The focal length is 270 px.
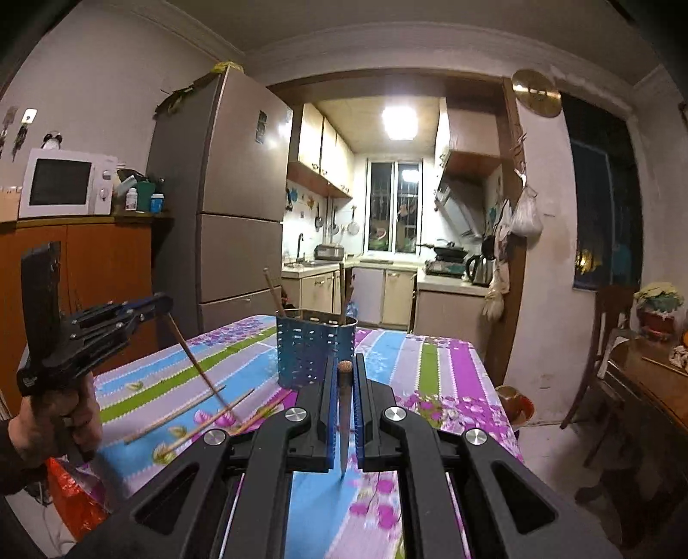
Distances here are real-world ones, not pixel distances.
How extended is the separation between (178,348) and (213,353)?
111 mm

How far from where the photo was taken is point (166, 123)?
0.949 meters

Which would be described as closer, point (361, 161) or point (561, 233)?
point (561, 233)

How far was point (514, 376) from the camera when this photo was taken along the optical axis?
1.233 metres

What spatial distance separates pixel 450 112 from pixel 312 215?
7.061ft

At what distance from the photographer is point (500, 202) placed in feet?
4.936

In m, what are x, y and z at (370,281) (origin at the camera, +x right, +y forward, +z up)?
(0.334, 3.149, 0.143)

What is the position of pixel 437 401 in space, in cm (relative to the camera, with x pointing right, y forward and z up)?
(16.7, 41.9, -19.2)

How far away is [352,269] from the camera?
321.5 cm

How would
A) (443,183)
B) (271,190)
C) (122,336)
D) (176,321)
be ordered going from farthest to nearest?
(443,183) → (271,190) → (176,321) → (122,336)

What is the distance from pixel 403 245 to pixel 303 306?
212.8cm

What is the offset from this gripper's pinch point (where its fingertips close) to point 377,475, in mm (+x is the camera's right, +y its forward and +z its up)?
(40, 132, -182)

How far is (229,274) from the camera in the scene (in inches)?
41.48

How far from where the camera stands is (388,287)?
3.087 m

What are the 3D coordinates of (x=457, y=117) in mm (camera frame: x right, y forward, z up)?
(762, 1355, 1163)

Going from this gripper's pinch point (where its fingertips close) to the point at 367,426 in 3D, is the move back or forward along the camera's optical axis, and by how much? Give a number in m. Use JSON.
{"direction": "back", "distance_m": 0.055}

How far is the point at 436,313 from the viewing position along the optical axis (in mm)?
1597

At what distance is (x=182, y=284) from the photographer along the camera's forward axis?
3.150 feet

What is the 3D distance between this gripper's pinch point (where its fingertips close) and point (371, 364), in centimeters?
47.5

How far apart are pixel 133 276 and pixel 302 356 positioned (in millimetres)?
877

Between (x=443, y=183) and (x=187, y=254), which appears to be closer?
(x=187, y=254)

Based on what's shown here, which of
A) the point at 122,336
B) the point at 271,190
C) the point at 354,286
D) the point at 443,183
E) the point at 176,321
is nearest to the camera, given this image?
the point at 122,336

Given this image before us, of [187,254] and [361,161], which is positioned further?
[361,161]

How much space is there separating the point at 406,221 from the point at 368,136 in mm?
1283

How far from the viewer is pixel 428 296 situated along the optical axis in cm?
159.4

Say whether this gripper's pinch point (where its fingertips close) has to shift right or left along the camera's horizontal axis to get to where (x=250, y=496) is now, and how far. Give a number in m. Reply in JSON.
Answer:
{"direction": "left", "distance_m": 0.022}

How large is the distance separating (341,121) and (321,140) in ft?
1.354
